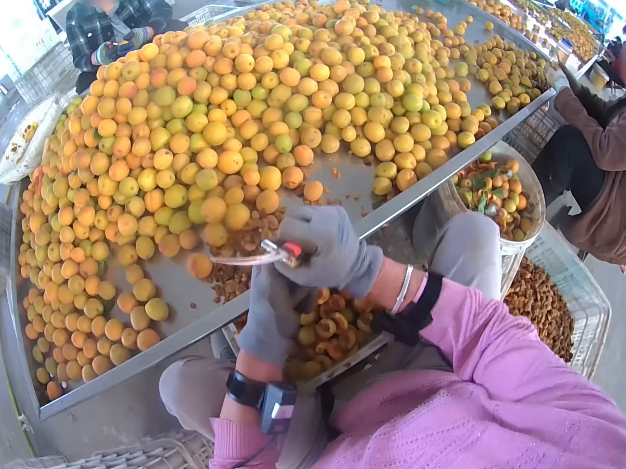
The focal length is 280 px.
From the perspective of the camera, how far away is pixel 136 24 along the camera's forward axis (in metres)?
0.718

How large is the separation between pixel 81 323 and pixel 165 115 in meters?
0.471

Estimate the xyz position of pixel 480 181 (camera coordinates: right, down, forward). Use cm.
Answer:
(42.9, -13.6, 60.6)

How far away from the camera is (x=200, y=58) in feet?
1.461

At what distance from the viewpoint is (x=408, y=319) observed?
31.4 centimetres

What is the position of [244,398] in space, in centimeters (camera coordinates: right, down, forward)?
(-7.7, 19.1, 27.6)

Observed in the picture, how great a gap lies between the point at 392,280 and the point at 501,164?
620mm

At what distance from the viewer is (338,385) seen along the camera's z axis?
0.515 metres

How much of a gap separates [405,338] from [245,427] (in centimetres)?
23.5

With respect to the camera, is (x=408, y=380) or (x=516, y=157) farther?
(x=516, y=157)

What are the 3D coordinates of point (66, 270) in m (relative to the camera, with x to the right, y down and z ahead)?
(-0.501, 0.074, 0.398)

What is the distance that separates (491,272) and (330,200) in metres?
0.321

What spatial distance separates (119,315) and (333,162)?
1.817 feet

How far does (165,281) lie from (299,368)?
33.8cm

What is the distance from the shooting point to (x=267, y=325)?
292 millimetres

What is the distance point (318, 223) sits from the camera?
11.02 inches

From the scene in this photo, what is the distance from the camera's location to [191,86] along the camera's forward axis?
0.452 meters

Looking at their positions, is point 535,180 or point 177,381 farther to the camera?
point 535,180

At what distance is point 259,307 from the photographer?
29.8 centimetres

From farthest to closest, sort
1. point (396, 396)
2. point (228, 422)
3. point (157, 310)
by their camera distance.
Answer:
point (157, 310)
point (396, 396)
point (228, 422)

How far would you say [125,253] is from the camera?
44.3cm

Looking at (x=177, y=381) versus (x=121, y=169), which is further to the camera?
(x=121, y=169)

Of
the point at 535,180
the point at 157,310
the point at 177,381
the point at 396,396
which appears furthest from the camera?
the point at 535,180
